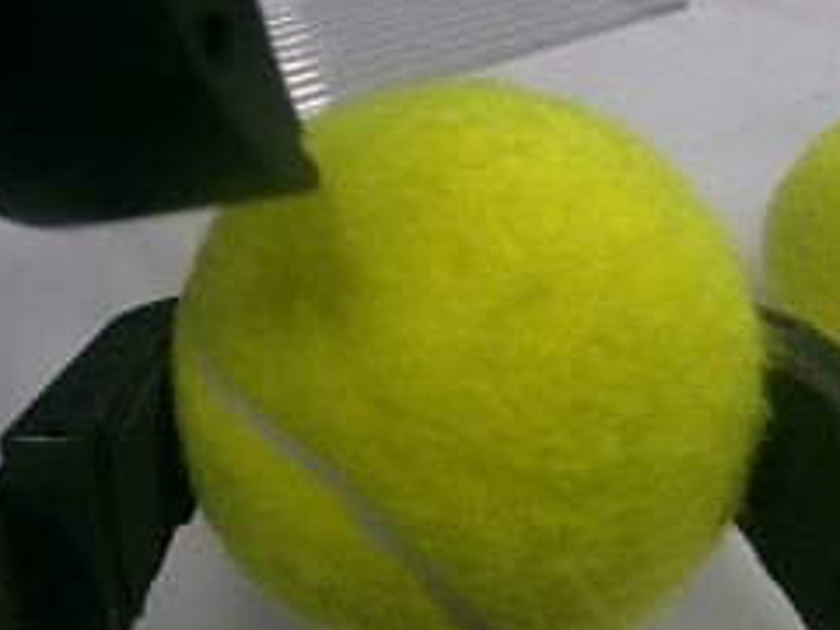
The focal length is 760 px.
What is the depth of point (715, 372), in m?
0.069
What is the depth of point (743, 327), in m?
0.071
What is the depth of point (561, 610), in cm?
7.0
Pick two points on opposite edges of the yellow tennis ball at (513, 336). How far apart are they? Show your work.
Actual size ≈ 5.5 cm
Edges: (262, 587), (673, 177)
Apparent size = √((673 − 262)² + (587 − 177)²) = 581 px
